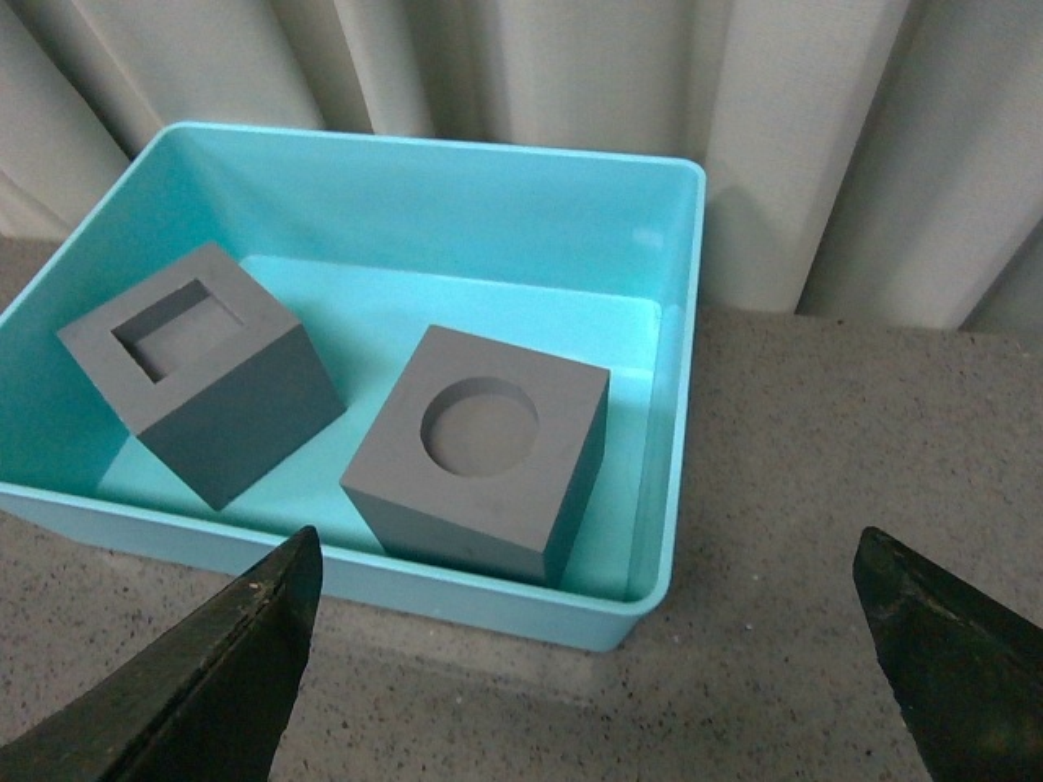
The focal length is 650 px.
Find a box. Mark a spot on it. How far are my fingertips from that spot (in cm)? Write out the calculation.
Where the fingertips would meet: pixel (573, 544), depth: about 10.0 cm
Box: pixel (212, 373), depth: about 30.2 cm
Forward = object depth - fingertip depth = 30.2 - 10.0 = 20.2 cm
Right of the fingertips: about -15.3 cm
Down from the fingertips: about -3.4 cm
Straight-line distance = sqrt(forward^2 + right^2 + down^2) = sqrt(20.2^2 + (-15.3)^2 + (-3.4)^2) = 25.6 cm
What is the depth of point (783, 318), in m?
0.41
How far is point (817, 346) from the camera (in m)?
0.39
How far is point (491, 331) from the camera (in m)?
0.41
